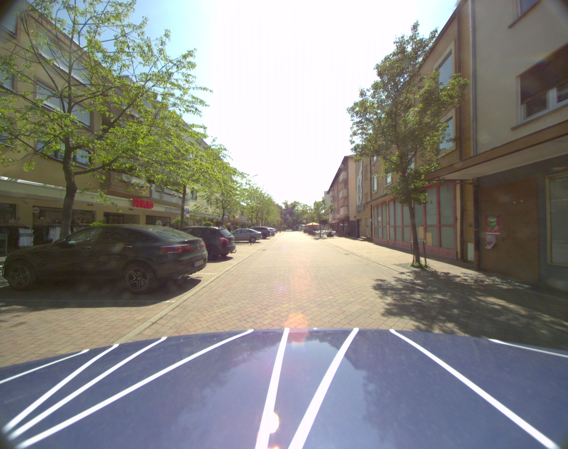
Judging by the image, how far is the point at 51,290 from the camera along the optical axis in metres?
5.52

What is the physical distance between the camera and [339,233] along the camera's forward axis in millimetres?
39690

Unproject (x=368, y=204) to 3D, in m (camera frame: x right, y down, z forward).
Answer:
(7.82, -1.85, 18.71)

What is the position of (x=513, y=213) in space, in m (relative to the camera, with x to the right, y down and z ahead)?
(6.28, -0.29, 5.45)

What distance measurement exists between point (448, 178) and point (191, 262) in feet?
24.6

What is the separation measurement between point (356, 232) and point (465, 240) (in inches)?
939

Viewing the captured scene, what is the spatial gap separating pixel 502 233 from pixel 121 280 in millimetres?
9980

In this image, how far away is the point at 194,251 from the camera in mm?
5405

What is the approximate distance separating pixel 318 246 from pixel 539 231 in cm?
1305

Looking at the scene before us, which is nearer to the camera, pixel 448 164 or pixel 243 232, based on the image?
pixel 448 164

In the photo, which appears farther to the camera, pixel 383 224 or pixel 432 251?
pixel 383 224

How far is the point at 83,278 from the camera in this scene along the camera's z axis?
4.71 metres

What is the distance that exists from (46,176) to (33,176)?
0.58m

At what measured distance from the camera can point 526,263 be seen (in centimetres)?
514

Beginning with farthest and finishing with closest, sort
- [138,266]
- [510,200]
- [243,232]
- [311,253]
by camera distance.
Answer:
[243,232] → [311,253] → [510,200] → [138,266]

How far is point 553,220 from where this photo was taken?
4707mm

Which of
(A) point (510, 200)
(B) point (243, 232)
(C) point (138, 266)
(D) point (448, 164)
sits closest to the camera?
(C) point (138, 266)

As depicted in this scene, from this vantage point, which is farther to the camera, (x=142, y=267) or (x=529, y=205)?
(x=529, y=205)

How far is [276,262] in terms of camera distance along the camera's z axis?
9.71m

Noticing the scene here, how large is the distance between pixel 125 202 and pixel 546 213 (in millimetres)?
19258

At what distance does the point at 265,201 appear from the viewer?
39.5 metres

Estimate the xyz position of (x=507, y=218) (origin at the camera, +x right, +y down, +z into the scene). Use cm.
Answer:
(628, -16, 559)

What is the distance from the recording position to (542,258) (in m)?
4.81
